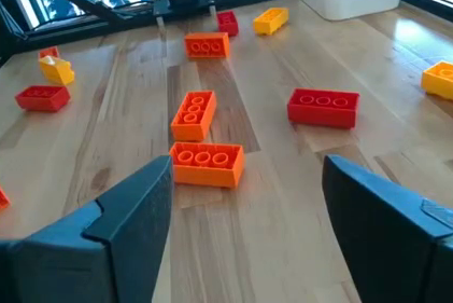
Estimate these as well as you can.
Reading the picture upward from its lower edge, which comes last, the orange block at (208, 163) or the red block at (325, 108)?
[a] the orange block
[b] the red block
=> [b]
If the orange block at (208, 163) and the red block at (325, 108) swapped places, which one would move rightward in the picture, the orange block at (208, 163) or the red block at (325, 108)?
[a] the red block
[b] the orange block
=> [b]
From the camera's view, would pushing the orange block at (208, 163) on its left side make it slide toward the red block at (325, 108)?
[a] no
[b] yes
=> [b]
